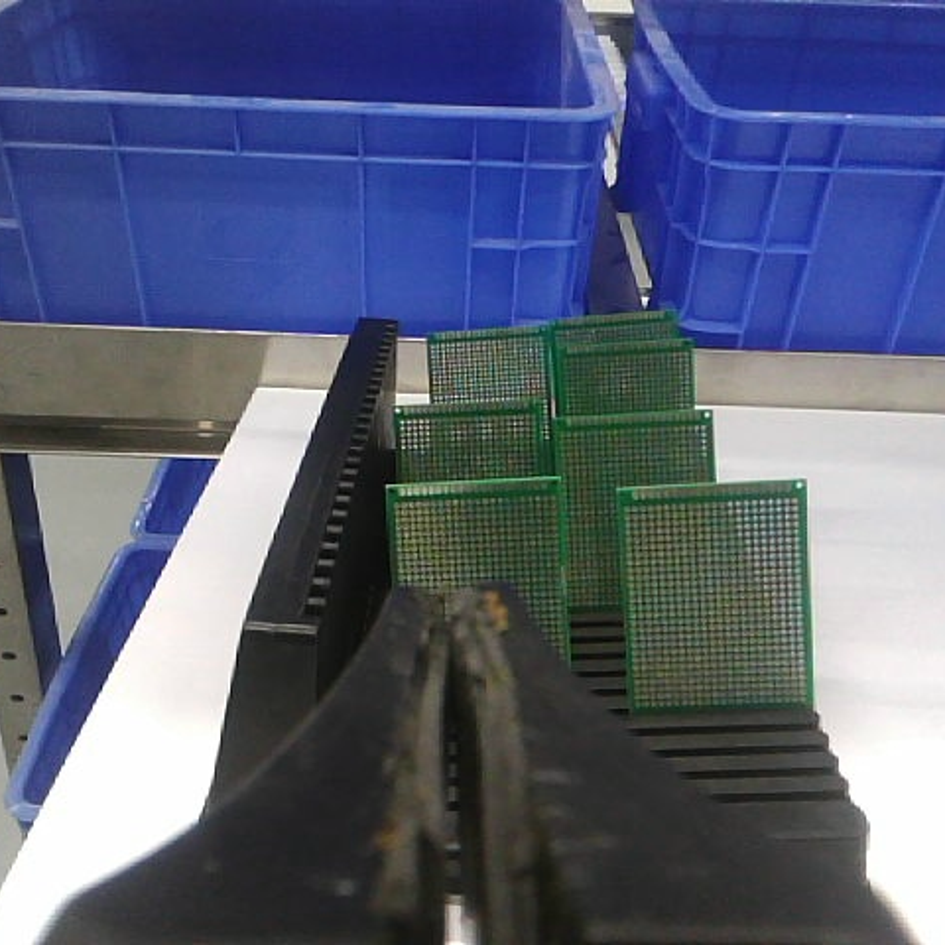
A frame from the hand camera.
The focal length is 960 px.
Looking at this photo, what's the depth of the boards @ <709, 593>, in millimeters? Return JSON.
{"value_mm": 319}
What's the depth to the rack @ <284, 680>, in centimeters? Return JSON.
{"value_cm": 25.8}
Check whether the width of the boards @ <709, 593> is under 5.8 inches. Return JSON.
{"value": true}
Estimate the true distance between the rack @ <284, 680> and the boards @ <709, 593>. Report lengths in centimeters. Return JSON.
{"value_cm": 14.4}
